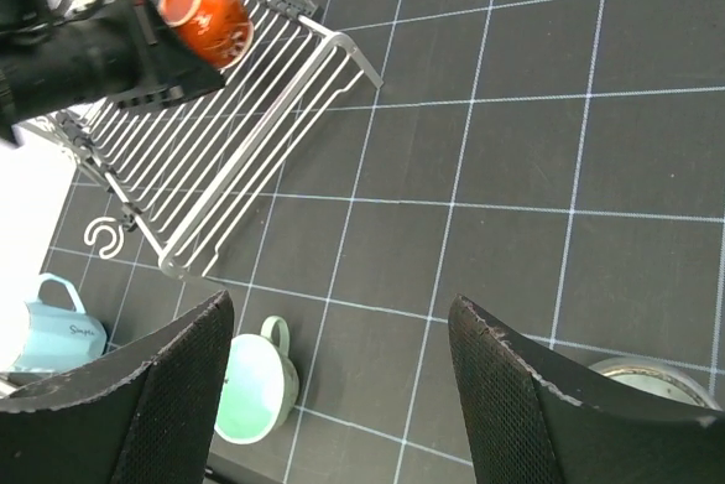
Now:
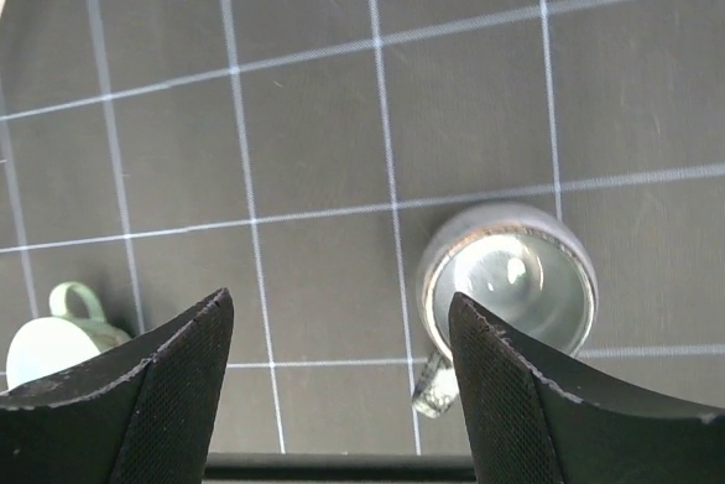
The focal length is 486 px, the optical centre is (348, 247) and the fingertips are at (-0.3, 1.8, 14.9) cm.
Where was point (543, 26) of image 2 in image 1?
[723, 234]
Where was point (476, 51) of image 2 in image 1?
[657, 238]
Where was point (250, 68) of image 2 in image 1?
[464, 205]
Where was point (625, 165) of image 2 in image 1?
out of view
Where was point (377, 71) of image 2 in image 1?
[567, 232]
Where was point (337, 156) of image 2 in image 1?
[514, 288]
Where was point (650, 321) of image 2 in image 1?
out of view
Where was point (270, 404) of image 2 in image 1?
[390, 476]
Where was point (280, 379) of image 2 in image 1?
[406, 457]
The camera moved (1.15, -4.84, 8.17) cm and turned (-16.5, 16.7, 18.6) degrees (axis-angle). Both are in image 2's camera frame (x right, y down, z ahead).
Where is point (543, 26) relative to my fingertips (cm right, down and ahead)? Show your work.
Match in image 1: (723, 234)
Lens distortion: too large to triangulate
Depth by eye: about 29.4 cm
Right of the camera: about 12.0 cm
Down from the camera: about -13.5 cm
Offset = (right, down, depth) - fingertips = (12.0, -13.5, 29.4) - (-0.3, 1.8, 14.9) = (12.3, -15.3, 14.5) cm
Would closing now pinch that exact spot? no
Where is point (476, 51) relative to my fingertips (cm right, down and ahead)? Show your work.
Match in image 1: (657, 238)
Lens distortion: small
With the camera's turn undone = (657, 238) rotated by (16.5, -16.7, -18.6) degrees = (462, 32)
Disparity in y = 32 - 51 = -19 px
Pixels from centre = 32 - 247 = -215 px
Depth = (focal length * move down - pixels from centre * move ahead) / disparity = (486 * (-4.84) - (-215) * 8.17) / (-19) = (-2352.24 - (-1756.55)) / (-19) = -595.69 / (-19) = 31.4 cm
Right of the camera = (x - centre x) * depth / focal length = (476 - 348) * 31.4 / 486 = 8.3 cm
Down from the camera = (y - centre y) * depth / focal length = (51 - 247) * 31.4 / 486 = -12.7 cm
Offset = (right, down, depth) - fingertips = (8.3, -12.7, 31.4) - (-0.3, 1.8, 14.9) = (8.6, -14.5, 16.5) cm
Would closing now pinch that exact spot? no
